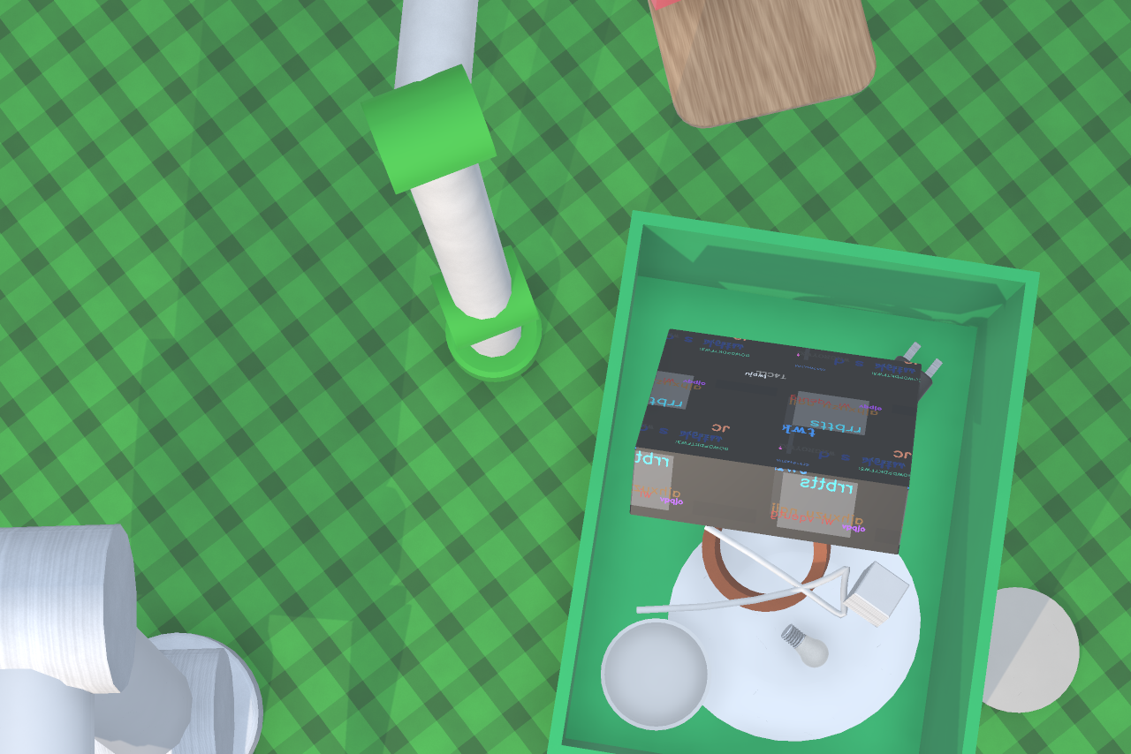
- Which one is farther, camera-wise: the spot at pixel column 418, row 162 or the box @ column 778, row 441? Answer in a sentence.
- The box @ column 778, row 441 sits farther back.
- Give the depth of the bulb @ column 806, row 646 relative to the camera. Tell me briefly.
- Estimated at 1.81 meters.
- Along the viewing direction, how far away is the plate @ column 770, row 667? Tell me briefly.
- Roughly 1.84 meters from the viewpoint.
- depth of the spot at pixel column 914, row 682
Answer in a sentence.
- It's roughly 1.88 meters from the lens.
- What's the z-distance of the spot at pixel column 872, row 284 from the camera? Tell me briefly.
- About 1.80 meters.
